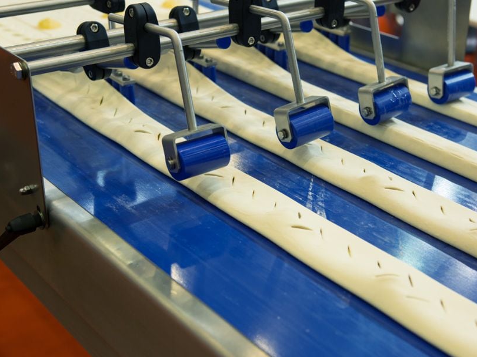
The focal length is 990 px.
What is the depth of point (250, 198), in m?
1.160
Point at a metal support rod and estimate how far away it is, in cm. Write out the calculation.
Pixel: (180, 71)
Endpoints: (164, 27), (196, 128)
Apparent span = √((196 - 164)² + (128 - 27)²) = 106 px
True span ≈ 12.0 cm
Distance from the camera = focal length × true span / apparent span = 990 × 12.0 / 106 = 112.1 cm
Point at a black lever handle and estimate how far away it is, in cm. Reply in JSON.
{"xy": [17, 230], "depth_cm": 111.8}
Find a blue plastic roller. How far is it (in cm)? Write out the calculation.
Pixel: (201, 156)
Endpoints: (169, 171), (227, 144)
Apparent span = √((227 - 169)² + (171 - 144)²) = 64 px
True span ≈ 7.3 cm
Distance from the camera = focal length × true span / apparent span = 990 × 7.3 / 64 = 112.9 cm
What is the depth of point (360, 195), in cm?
118.1
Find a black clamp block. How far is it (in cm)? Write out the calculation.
Pixel: (141, 36)
Endpoints: (136, 3), (148, 68)
Apparent span = √((148 - 136)² + (68 - 3)²) = 66 px
True span ≈ 7.6 cm
Distance from the camera = focal length × true span / apparent span = 990 × 7.6 / 66 = 114.0 cm
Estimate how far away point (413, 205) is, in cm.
114.3
